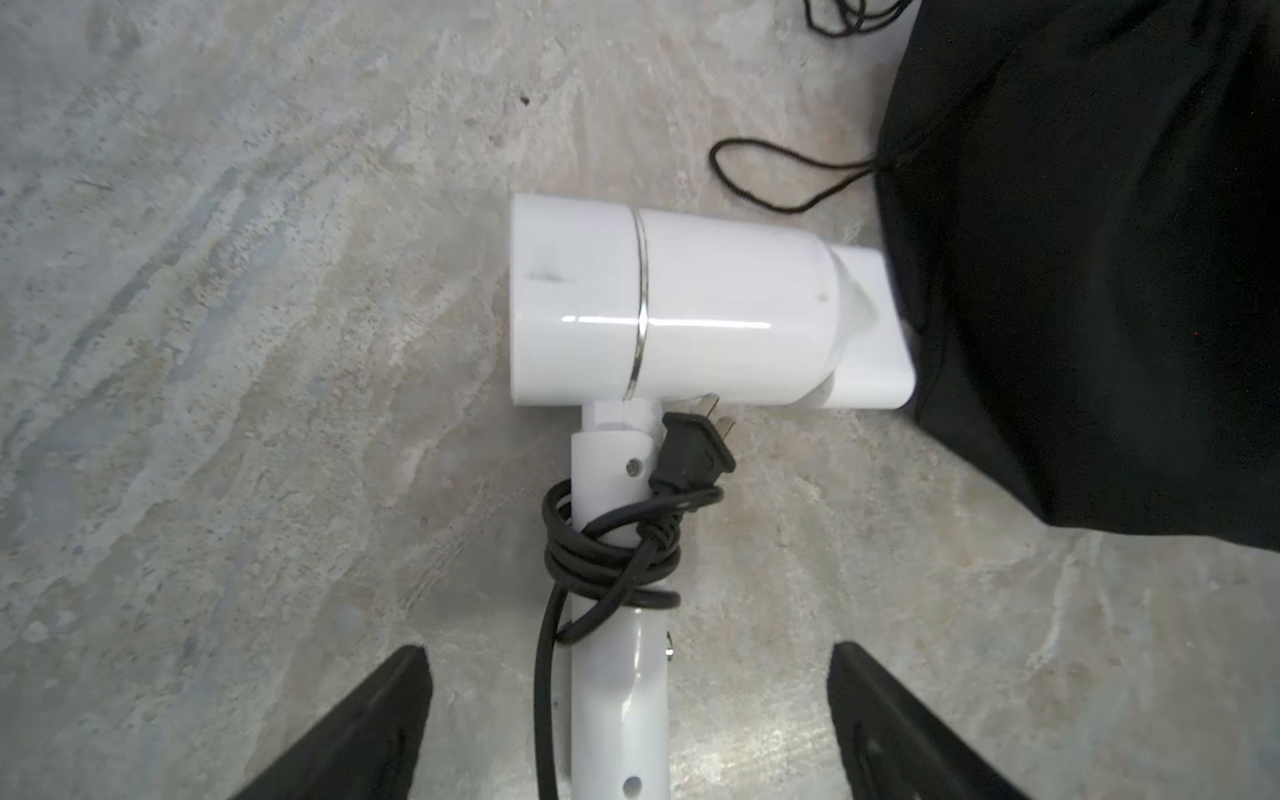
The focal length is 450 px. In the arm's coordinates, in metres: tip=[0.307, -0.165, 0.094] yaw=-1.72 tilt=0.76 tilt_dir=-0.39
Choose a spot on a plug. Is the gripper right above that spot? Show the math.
Plug: pixel (695, 457)
Spot straight below the gripper: (602, 627)
Gap right in the picture ≈ 0.029 m
Gap up in the picture ≈ 0.046 m
Picture right, in the arm's axes = (cos(yaw), sin(yaw)) = (cos(-1.72), sin(-1.72)) = (-0.149, -0.989)
Picture up, in the arm's axes = (-sin(yaw), cos(yaw)) = (0.989, -0.149)
Move = gap right × picture right + gap up × picture up = 0.029 × (-0.149, -0.989) + 0.046 × (0.989, -0.149) = (0.041, -0.036) m
Target = tip + move = (0.307, -0.165) + (0.041, -0.036) = (0.348, -0.201) m
Distance to move = √(0.041² + (-0.036)²) = 0.055 m
Lined up (within 0.02 m)? 0.055 ≥ 0.02, so no
